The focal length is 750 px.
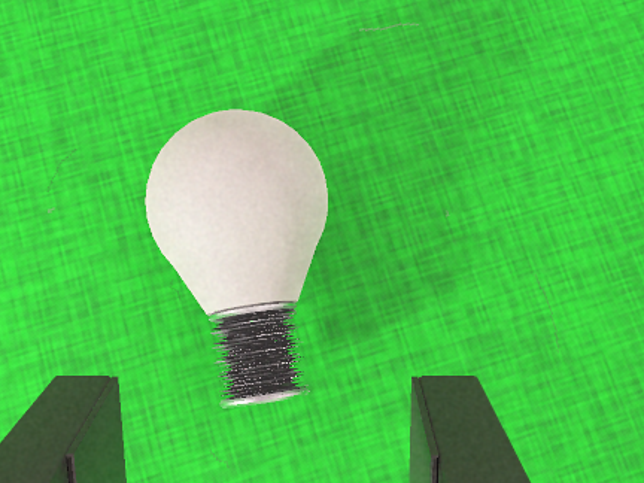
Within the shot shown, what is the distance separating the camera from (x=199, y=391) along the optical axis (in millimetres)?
237

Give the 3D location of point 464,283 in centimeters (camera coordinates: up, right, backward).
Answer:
(-1.4, 4.6, -24.7)

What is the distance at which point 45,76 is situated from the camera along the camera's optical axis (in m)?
0.251

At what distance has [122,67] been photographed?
25.3cm

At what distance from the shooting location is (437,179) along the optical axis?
9.92 inches

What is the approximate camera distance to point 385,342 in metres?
0.242

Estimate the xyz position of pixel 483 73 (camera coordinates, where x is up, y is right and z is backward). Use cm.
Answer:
(5.8, 5.6, -25.9)

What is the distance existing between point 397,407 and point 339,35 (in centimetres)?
12.6

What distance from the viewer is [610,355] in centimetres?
24.5

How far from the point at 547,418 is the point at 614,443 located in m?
0.022

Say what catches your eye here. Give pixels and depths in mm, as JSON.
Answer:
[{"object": "bulb", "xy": [242, 237], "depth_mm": 197}]

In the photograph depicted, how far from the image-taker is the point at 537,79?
0.260 metres

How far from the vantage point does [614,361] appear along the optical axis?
245 mm
